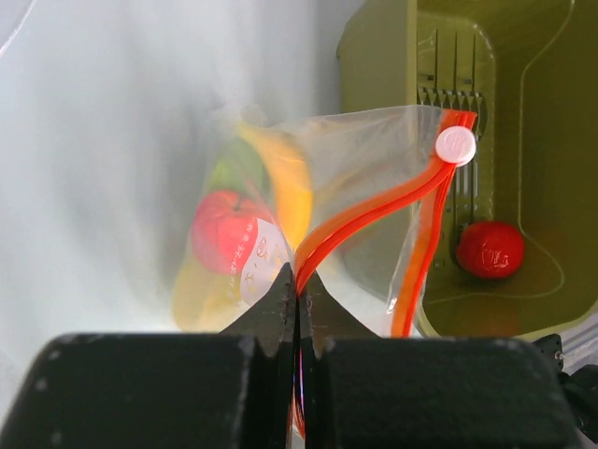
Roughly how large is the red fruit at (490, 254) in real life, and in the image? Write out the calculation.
Physical size ≈ 7.0 cm
Edges: (490, 222), (490, 278)
Size in pixels = 278 - 222 = 56 px
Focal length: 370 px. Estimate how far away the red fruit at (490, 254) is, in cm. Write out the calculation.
Distance = focal length · physical size / size in pixels = 370 · 7.0 / 56 = 46.2 cm
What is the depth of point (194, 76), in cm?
36.3
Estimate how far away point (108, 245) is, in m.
0.338
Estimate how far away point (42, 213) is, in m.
0.315
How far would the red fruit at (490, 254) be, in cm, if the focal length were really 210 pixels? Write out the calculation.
Distance = focal length · physical size / size in pixels = 210 · 7.0 / 56 = 26.2 cm
